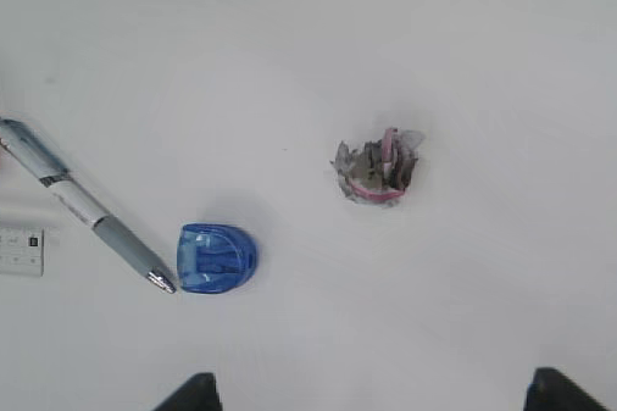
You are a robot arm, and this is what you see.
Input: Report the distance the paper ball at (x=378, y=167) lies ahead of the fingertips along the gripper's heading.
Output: In the gripper's forward direction, the gap from the tips to the paper ball at (x=378, y=167) measures 17.8 centimeters.
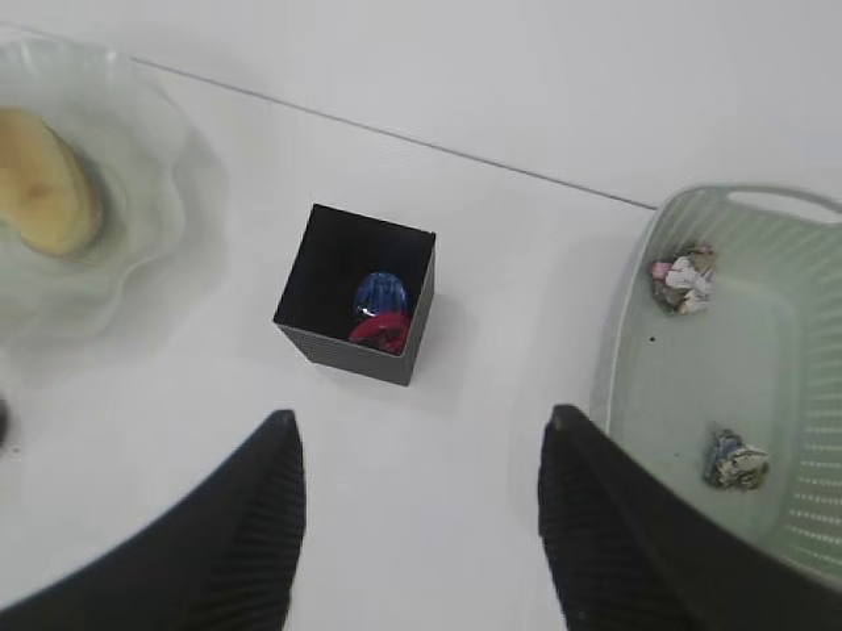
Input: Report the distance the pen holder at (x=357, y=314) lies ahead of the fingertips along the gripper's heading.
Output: In the gripper's forward direction, the gap from the tips to the pen holder at (x=357, y=314) measures 29.4 centimeters.
